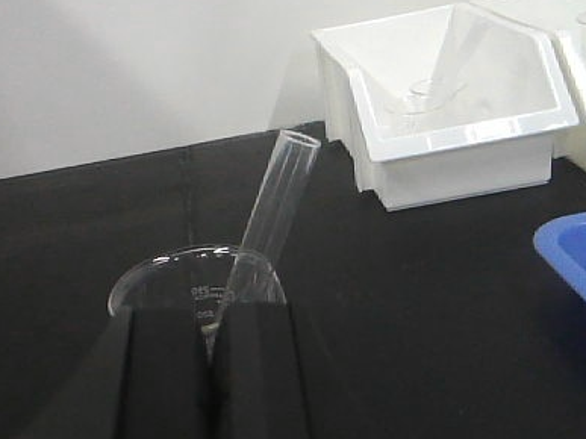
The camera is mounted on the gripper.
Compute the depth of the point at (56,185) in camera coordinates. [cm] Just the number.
76.8
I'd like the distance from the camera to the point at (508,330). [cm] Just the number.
45.2
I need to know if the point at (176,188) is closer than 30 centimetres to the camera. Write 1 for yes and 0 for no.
0
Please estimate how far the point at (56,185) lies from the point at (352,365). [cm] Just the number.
45.1
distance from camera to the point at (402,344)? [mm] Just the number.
451
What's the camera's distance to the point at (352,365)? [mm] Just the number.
438
